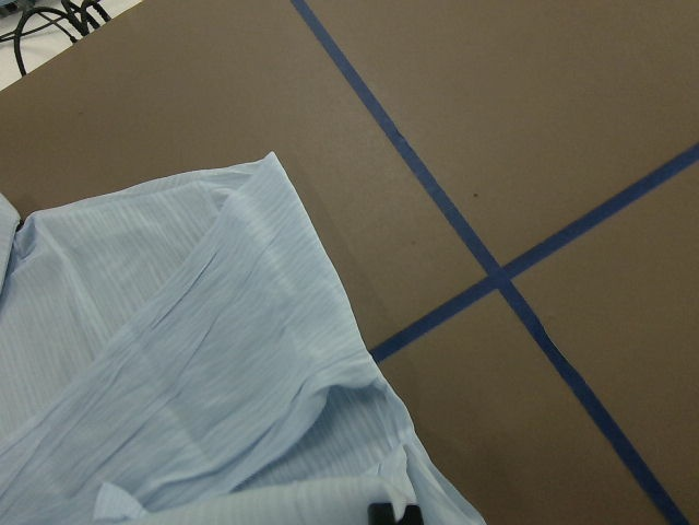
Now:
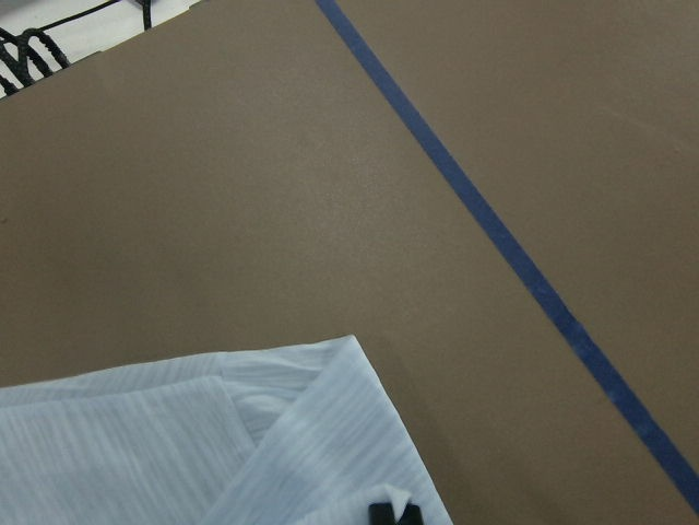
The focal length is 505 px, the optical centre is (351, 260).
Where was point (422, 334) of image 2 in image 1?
[314, 151]
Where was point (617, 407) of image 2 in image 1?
[419, 179]
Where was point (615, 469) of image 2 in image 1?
[413, 210]
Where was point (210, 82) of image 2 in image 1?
[197, 20]
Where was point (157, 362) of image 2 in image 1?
[168, 177]
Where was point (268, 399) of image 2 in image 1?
[227, 189]
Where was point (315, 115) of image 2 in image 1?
[259, 34]
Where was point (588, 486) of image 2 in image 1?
[397, 219]
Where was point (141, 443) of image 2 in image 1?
[161, 216]
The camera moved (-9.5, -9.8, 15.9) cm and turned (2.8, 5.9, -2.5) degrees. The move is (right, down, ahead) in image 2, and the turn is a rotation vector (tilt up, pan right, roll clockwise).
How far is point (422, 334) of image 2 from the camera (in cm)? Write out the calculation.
Same point in image 1: (314, 151)
Lens distortion: small
Without the rotation = (314, 151) rotated by (-2.8, -5.9, 2.5) degrees = (266, 173)
Shift in y = 173 − 334 = -161 px
Pixels from centre = 173 − 260 = -87 px
Depth = (focal length × move down − pixels from centre × move ahead) / shift = (505 × (-9.8) − (-87) × 15.9) / (-161) = (-4949 − (-1383.3)) / (-161) = -3565.7 / (-161) = 22.1 cm
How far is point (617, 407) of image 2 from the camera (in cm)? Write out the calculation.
Same point in image 1: (419, 179)
Lens distortion: small
Without the rotation = (419, 179) rotated by (-2.8, -5.9, 2.5) degrees = (369, 207)
Shift in x = 369 − 617 = -248 px
Pixels from centre = 369 − 351 = 18 px
Depth = (focal length × move right − pixels from centre × move ahead) / shift = (505 × (-9.5) − 18 × 15.9) / (-248) = (-4797.5 − 286.2) / (-248) = -5083.7 / (-248) = 20.5 cm
